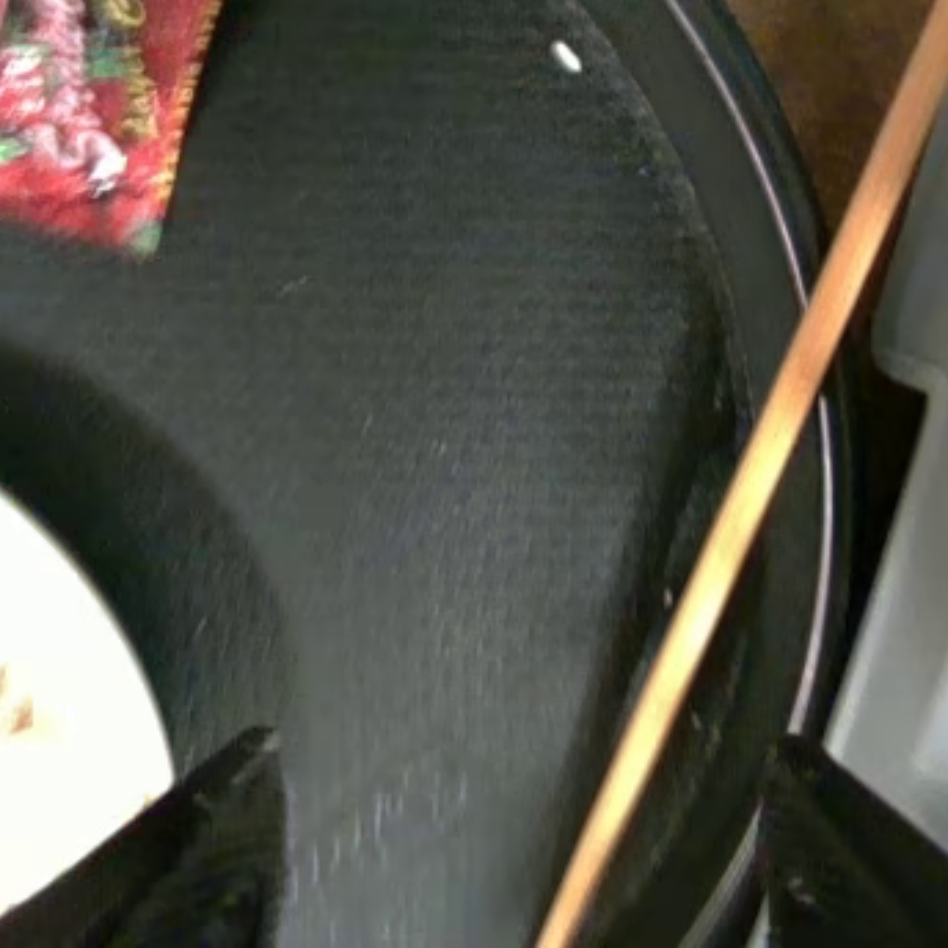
[request] tcp to the red snack wrapper along the approach axis, how far
In m, please.
[reply] 0.094 meters.
[request] sideways + vertical offset from gripper axis to the red snack wrapper
In m, please.
[reply] Left by 0.083 meters and up by 0.070 meters.
